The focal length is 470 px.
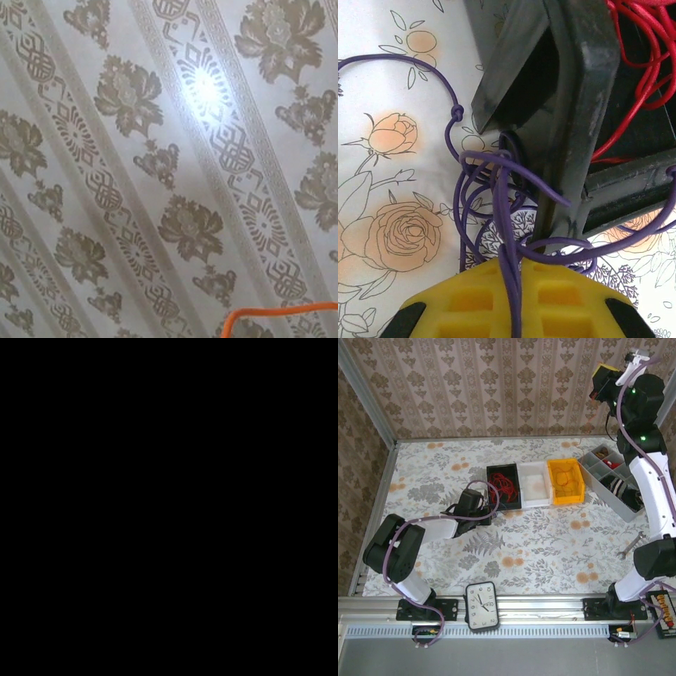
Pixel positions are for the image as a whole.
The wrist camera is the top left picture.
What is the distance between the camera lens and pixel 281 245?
1.335ft

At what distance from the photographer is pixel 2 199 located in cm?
52.3

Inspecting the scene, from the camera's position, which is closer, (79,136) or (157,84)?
(157,84)

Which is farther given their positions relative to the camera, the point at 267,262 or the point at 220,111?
the point at 267,262

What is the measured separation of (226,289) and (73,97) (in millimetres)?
233

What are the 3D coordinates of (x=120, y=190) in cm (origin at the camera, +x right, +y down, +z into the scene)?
(-4.5, 2.0, 45.4)

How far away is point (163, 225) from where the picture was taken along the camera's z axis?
45.1 cm

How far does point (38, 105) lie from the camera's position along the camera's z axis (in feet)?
1.492

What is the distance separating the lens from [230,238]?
0.426m

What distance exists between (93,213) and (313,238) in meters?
0.220

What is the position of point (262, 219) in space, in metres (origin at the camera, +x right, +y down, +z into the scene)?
(0.083, 0.045, 0.404)

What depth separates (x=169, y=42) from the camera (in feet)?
1.243

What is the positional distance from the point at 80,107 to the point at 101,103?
2.4 cm

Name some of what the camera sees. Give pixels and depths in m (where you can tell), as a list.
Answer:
- thin orange cable (322, 306)
- wall (191, 90): 0.387 m

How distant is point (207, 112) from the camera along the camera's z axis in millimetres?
388

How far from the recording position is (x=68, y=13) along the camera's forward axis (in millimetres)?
405

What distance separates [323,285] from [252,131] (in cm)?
15.5

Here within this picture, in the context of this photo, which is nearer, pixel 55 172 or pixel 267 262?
pixel 267 262
